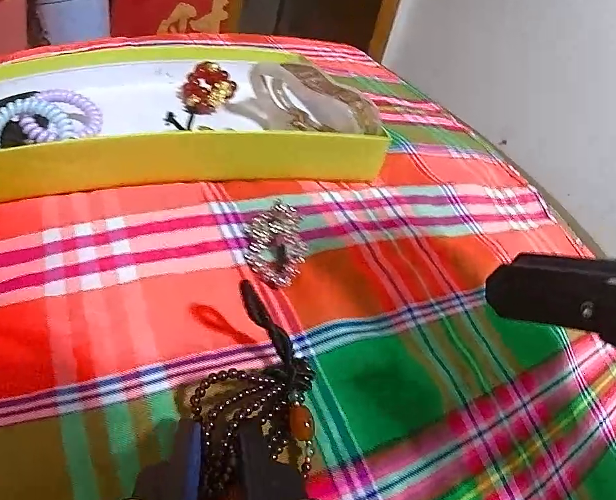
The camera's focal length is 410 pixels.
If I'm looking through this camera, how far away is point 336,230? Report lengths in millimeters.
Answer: about 214 mm
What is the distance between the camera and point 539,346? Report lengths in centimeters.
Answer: about 20.0 cm
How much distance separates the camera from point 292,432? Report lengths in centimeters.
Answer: about 12.2 cm
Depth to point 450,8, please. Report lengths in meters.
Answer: about 1.625 m
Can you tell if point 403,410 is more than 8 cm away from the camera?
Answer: yes
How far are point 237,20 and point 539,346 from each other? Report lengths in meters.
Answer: about 1.449 m
